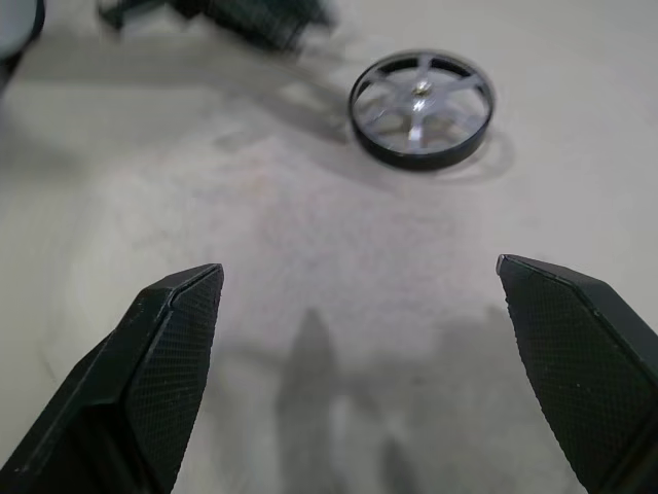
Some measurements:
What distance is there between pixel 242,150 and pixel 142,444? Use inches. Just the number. 7.8
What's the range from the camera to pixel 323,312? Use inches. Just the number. 6.9
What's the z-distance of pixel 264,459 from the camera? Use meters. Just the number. 0.139
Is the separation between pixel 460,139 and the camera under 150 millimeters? No
